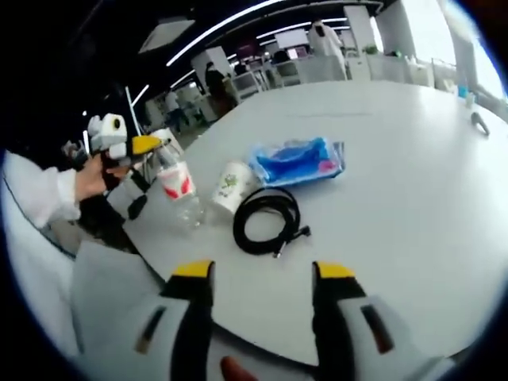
[request] Copying the photo's arrangement of the bottle @ (173,175) and the blue packet @ (298,162) onto a shelf, which side would the bottle @ (173,175) occupy, right or left?
[A] left
[B] right
[reply] [A]
[request] To grab the blue packet @ (298,162) from the side while staying clear of the bottle @ (173,175), approach from its right or left side, camera's view?
[A] right
[B] left
[reply] [A]
